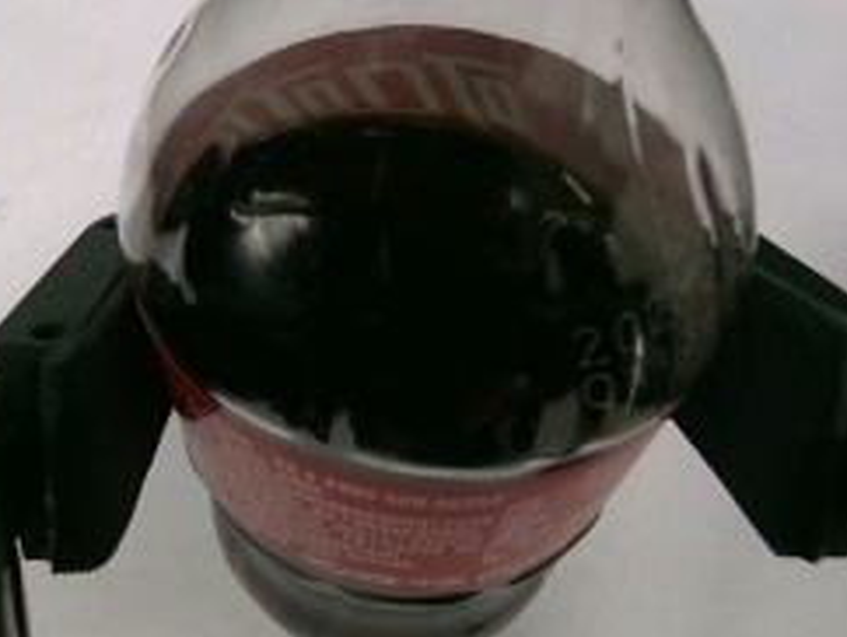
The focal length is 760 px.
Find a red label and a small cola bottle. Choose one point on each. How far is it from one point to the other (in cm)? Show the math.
Red label: at (397, 537), depth ≈ 7.9 cm
Small cola bottle: at (435, 204), depth ≈ 6.6 cm
Difference in the image plane ≈ 3.4 cm
Depth difference = 7.9 - 6.6 = 1.3 cm
Distance = sqrt(difference in the image plane^2 + depth difference^2) = sqrt(3.4^2 + 1.3^2) = 3.6 cm
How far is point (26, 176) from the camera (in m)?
0.26
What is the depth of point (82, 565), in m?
0.08
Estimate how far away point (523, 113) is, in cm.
6.5
